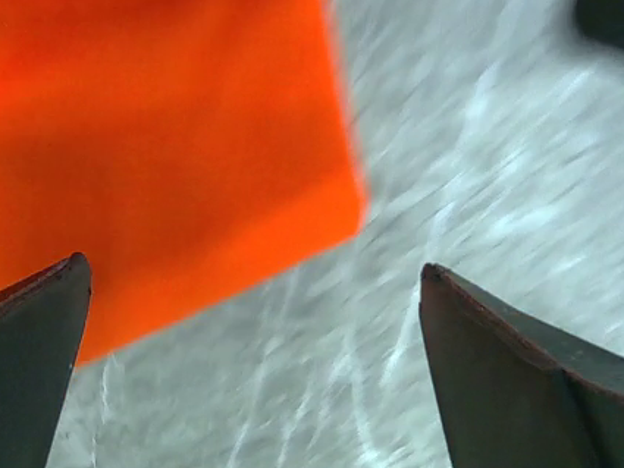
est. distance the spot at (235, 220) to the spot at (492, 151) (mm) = 143
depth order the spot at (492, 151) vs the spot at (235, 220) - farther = spot at (492, 151)
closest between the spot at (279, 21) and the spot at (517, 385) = spot at (517, 385)
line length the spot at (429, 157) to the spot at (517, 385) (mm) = 194
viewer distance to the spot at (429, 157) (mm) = 275
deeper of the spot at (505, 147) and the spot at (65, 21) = spot at (505, 147)
